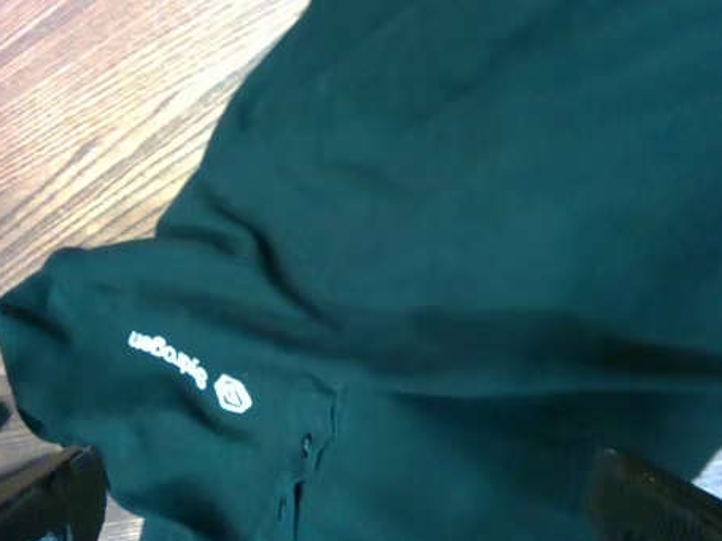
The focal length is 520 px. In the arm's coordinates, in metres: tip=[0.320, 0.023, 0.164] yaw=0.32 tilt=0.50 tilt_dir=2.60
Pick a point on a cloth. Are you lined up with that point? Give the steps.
Cloth: at (493, 269)
Going straight down, the gripper lands at: (460, 340)
Offset right in the picture ≈ 0.014 m
Offset up in the picture ≈ 0.034 m
Picture right, in the arm's axes = (cos(yaw), sin(yaw)) = (cos(0.32), sin(0.32)) = (0.949, 0.315)
Picture up, in the arm's axes = (-sin(yaw), cos(yaw)) = (-0.315, 0.949)
Move = offset right * picture right + offset up * picture up = 0.014 * (0.949, 0.315) + 0.034 * (-0.315, 0.949) = (0.003, 0.037) m
Goal = tip + move = (0.320, 0.023) + (0.003, 0.037) = (0.323, 0.060) m
Length of the move = sqrt(0.003^2 + 0.037^2) = 0.037 m
Lined up (within 0.02 m)? 0.037 >= 0.02, so no
